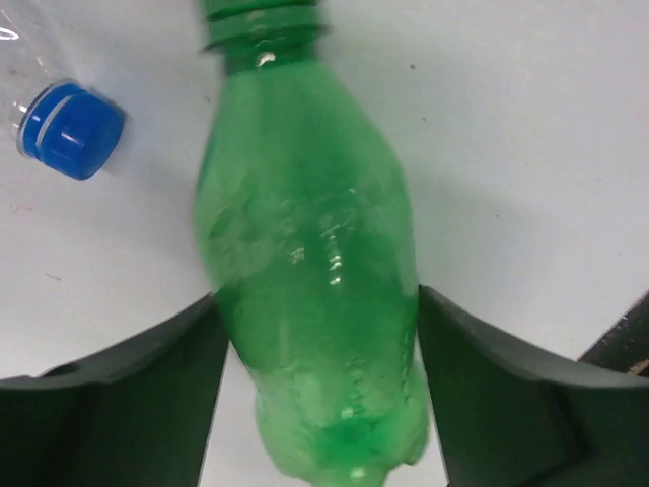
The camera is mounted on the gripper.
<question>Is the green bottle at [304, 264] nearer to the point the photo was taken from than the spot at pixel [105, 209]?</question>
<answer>Yes</answer>
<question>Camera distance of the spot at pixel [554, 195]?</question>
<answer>About 12 cm</answer>
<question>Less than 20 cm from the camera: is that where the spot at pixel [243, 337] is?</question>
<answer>Yes</answer>
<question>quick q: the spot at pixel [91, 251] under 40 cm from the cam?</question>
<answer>Yes</answer>
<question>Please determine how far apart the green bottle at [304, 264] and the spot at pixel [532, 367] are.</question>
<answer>About 6 cm</answer>
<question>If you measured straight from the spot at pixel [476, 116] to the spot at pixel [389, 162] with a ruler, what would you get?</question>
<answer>About 3 cm</answer>
